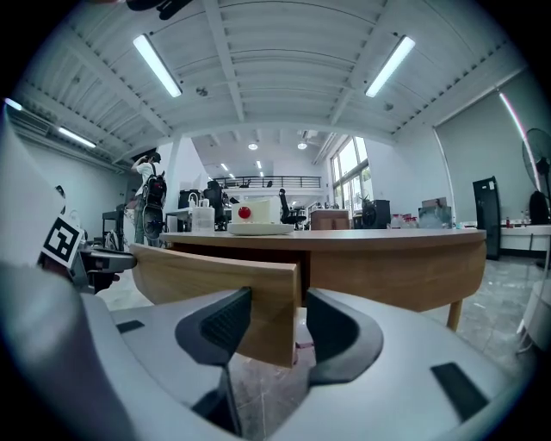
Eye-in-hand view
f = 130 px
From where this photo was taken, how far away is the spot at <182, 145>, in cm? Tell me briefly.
The spot at <182, 145> sits 234.1 centimeters from the camera.
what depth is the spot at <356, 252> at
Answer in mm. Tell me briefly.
The camera sees the spot at <356, 252> at a depth of 161 millimeters.
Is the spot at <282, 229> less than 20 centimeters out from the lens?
No
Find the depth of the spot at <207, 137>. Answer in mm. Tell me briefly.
The distance between the lens and the spot at <207, 137> is 5418 millimeters.
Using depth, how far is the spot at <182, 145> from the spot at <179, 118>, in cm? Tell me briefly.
distance from the spot at <182, 145> to the spot at <179, 118> is roughly 63.3 centimeters
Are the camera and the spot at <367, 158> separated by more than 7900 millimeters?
No
